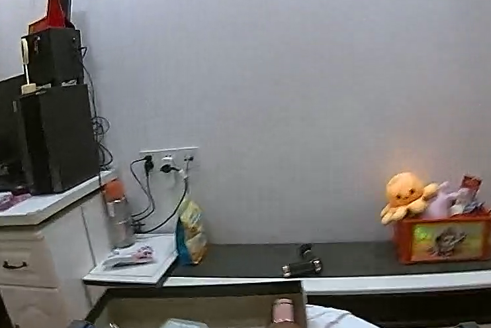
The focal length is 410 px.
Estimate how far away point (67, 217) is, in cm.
126.2
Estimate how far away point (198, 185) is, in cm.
156.5
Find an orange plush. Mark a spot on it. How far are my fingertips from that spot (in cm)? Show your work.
Where the fingertips would meet: at (275, 322), depth ≈ 12.9 cm
Orange plush: at (405, 194), depth ≈ 130.0 cm
Ahead = object depth − fingertip depth = 130.0 − 12.9 = 117.1 cm
Right of the fingertips ≈ 44.2 cm
Down from the fingertips ≈ -8.8 cm
Distance = √(ahead² + right² + down²) = √(117.1² + 44.2² + (-8.8)²) = 125.5 cm
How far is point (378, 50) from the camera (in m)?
1.326
